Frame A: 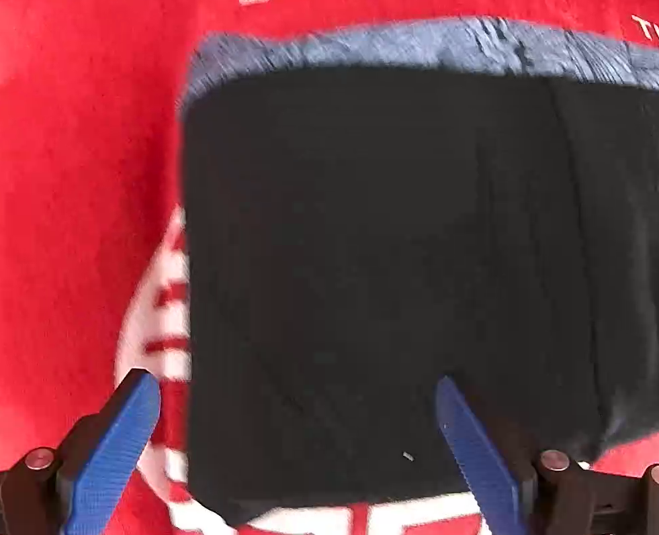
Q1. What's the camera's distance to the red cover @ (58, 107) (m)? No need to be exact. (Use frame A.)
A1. approximately 0.21 metres

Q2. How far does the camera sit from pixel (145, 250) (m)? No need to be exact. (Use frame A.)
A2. approximately 0.20 metres

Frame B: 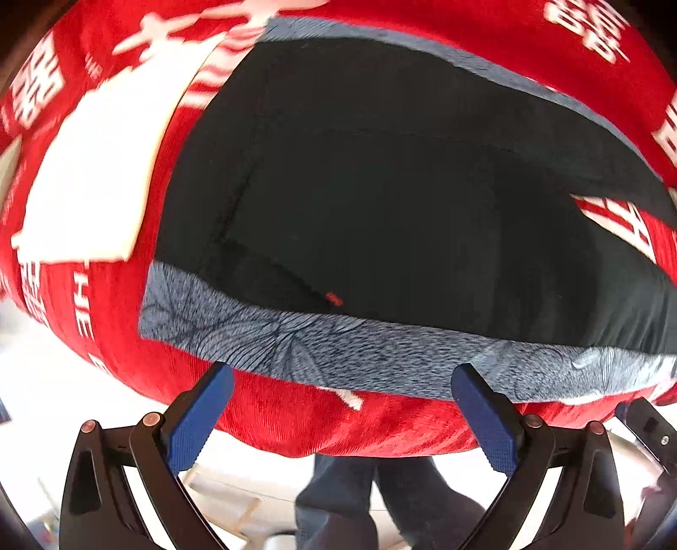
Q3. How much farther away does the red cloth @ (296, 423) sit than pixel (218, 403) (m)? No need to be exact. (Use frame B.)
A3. approximately 0.09 metres

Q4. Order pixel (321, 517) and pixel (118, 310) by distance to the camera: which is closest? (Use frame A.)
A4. pixel (321, 517)

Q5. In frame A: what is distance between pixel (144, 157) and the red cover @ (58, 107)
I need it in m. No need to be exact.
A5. approximately 0.08 metres

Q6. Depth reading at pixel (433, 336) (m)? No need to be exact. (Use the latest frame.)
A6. approximately 0.15 metres

